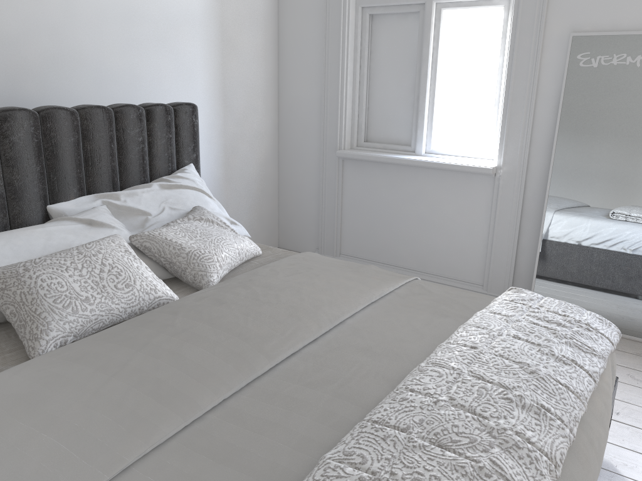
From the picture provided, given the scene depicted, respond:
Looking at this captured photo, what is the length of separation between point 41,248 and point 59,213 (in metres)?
0.34

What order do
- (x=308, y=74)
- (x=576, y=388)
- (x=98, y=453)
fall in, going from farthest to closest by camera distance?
(x=308, y=74) → (x=576, y=388) → (x=98, y=453)

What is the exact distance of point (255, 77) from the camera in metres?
3.85

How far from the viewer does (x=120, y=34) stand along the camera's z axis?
294 centimetres

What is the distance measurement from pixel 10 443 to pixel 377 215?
2.92m

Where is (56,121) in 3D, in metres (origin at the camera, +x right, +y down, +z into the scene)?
(-1.05, -0.47, 2.21)

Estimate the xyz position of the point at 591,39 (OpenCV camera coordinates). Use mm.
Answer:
(1386, -1022, 2848)

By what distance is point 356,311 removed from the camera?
185 centimetres

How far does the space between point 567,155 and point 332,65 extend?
1.62 metres

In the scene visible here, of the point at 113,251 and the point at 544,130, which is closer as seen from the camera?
the point at 113,251

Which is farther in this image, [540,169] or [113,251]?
[540,169]

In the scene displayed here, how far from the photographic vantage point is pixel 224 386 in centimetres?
135

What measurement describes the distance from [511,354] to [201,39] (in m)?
2.75

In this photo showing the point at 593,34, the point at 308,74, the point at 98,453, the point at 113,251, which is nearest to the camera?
the point at 98,453

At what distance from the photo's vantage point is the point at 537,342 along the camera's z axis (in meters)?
1.55

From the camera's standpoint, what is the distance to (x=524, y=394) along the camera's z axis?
1284 mm

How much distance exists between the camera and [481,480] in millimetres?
1022

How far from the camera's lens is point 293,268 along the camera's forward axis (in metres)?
2.11

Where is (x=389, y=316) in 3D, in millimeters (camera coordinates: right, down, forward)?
(224, 255, 1817)

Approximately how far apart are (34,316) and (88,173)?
38.3 inches

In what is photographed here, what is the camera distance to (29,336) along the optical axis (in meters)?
1.55

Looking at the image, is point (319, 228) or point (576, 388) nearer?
point (576, 388)

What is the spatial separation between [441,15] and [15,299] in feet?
9.34
